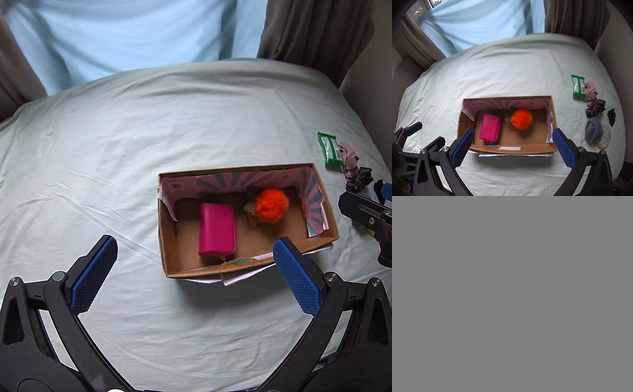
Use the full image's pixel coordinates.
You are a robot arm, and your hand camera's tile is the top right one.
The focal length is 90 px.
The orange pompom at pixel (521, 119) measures 7.4 cm across.
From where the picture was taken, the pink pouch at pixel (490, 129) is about 31.5 cm away.
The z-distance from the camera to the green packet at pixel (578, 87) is 32.6 cm.
